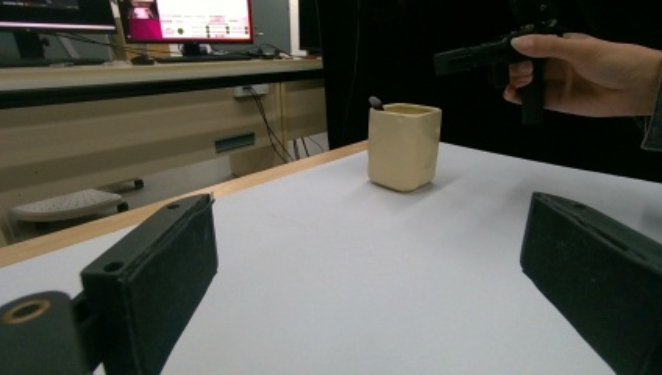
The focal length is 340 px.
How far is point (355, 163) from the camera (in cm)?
59.7
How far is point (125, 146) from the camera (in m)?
1.293
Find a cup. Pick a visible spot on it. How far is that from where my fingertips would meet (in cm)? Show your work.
Where the fingertips would meet: pixel (360, 210), depth ≈ 11.4 cm
Cup: pixel (405, 125), depth ≈ 43.4 cm
Forward = object depth - fingertip depth = 43.4 - 11.4 = 32.0 cm
Right of the fingertips ≈ 8.5 cm
Down from the fingertips ≈ -8.7 cm
Distance = √(forward² + right² + down²) = √(32.0² + 8.5² + (-8.7)²) = 34.2 cm
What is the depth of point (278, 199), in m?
0.463
